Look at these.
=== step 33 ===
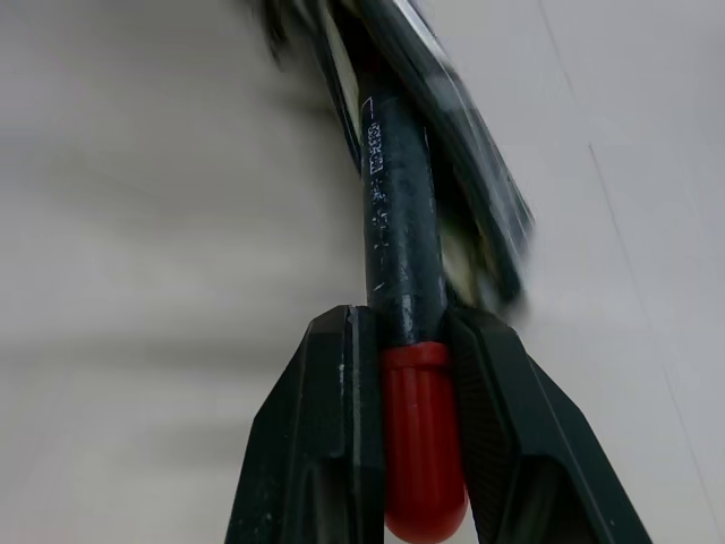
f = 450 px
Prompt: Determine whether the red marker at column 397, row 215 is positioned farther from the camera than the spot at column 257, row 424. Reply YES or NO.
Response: YES.

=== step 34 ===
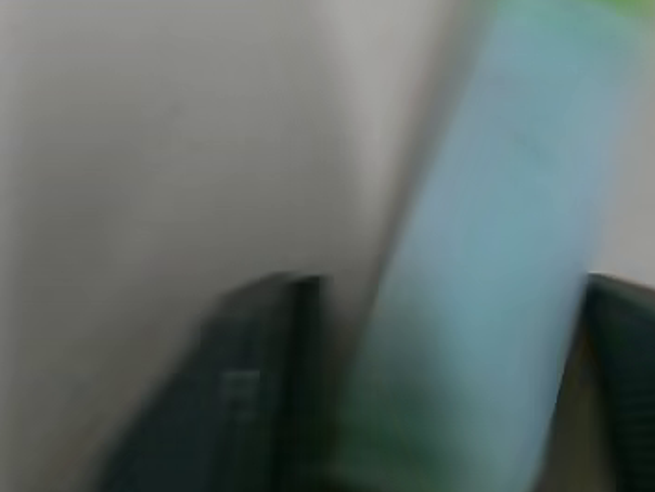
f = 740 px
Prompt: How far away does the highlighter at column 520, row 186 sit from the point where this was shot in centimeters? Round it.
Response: 9 cm.

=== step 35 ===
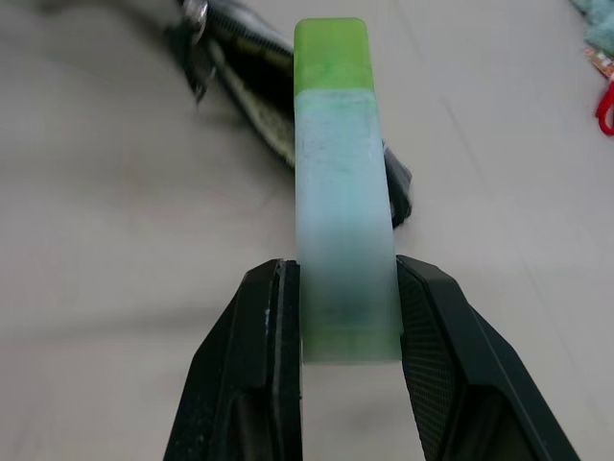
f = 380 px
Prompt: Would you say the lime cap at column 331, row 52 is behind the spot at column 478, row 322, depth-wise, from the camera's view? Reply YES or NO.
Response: YES.

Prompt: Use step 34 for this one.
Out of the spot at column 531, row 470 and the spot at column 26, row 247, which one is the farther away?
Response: The spot at column 26, row 247.

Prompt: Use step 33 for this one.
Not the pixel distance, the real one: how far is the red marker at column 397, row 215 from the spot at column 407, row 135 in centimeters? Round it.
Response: 2 cm.

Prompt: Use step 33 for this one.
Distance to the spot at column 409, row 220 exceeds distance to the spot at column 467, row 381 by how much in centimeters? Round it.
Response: 3 cm.

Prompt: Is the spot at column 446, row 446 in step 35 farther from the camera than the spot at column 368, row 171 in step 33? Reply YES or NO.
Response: NO.

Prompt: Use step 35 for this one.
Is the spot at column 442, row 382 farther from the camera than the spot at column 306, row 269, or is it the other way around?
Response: The spot at column 306, row 269.

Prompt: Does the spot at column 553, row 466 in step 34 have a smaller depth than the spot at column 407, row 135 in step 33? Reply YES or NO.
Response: YES.

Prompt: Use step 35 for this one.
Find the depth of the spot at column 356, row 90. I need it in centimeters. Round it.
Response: 11 cm.

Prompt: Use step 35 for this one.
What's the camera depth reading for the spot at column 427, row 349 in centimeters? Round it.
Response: 7 cm.

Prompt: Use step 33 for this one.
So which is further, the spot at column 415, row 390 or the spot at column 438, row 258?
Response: The spot at column 438, row 258.

